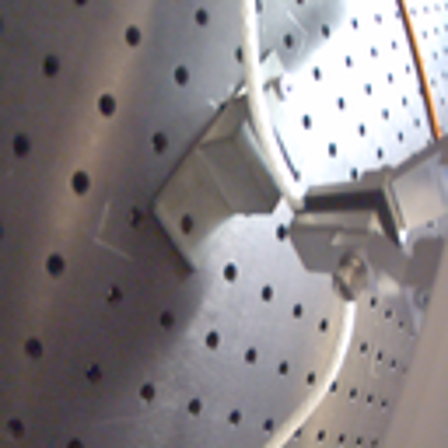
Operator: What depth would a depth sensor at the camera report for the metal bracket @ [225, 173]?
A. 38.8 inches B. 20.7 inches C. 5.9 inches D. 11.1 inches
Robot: C.
